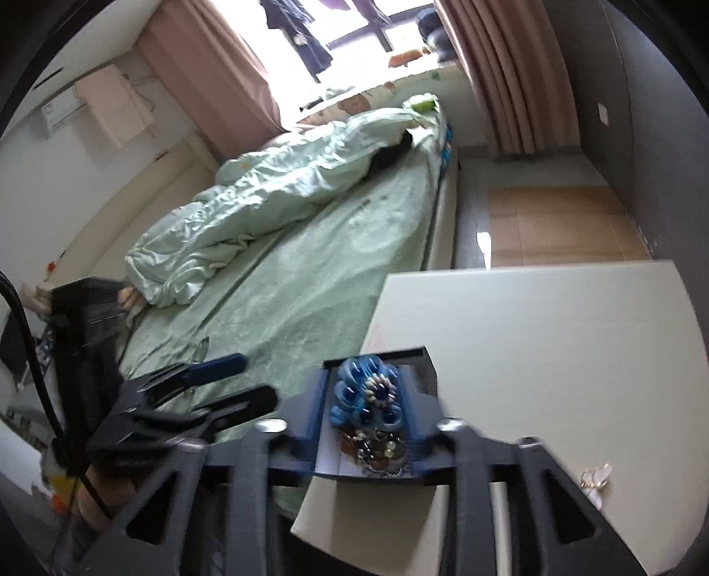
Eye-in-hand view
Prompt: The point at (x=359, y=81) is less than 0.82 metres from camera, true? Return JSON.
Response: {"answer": false}

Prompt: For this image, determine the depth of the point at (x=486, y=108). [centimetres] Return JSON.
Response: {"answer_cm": 105.2}

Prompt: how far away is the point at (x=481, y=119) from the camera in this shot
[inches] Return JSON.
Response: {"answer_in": 47.4}

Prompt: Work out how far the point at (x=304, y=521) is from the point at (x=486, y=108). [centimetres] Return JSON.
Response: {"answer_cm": 168.3}

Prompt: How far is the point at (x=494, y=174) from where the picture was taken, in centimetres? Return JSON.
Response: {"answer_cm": 123.1}

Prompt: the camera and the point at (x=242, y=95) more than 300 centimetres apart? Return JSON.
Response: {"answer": false}

